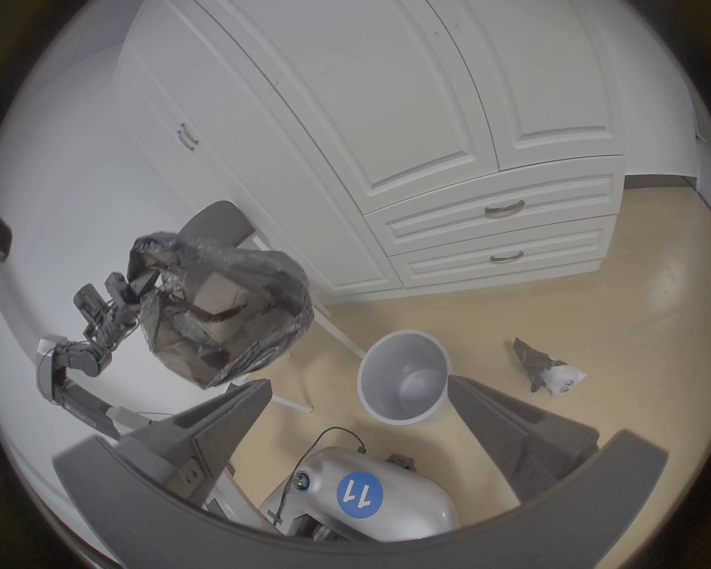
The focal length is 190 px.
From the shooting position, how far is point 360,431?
0.564 metres

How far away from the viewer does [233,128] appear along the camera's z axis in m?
0.416

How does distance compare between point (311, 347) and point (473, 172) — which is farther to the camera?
point (311, 347)

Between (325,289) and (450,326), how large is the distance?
621 mm

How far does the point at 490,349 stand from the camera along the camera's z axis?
1.710 feet

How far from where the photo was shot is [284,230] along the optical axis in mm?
723

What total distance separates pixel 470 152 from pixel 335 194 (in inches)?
15.12

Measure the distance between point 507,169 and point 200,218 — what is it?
994 millimetres

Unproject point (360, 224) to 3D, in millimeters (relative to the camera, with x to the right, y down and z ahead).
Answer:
(20, -199, 609)

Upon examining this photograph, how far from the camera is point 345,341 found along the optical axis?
0.665 meters

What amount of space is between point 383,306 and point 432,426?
547 millimetres

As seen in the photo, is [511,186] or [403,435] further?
[403,435]

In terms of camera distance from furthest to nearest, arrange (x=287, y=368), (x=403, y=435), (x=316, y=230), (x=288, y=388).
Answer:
(x=287, y=368) → (x=288, y=388) → (x=316, y=230) → (x=403, y=435)

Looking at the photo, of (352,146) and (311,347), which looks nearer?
(352,146)

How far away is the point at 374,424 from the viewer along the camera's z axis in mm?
561

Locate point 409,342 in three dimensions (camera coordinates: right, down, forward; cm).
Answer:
(14.8, 15.6, 50.0)

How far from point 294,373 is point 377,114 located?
1.073 metres

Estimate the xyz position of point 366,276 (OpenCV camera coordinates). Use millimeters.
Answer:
(51, -37, 814)

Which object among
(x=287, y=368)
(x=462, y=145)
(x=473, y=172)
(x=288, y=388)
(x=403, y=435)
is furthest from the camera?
(x=287, y=368)

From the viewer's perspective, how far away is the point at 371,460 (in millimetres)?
318

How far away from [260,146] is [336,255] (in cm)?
47.0

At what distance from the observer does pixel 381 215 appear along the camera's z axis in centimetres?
55.6

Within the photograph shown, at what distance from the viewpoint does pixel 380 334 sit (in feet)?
2.648
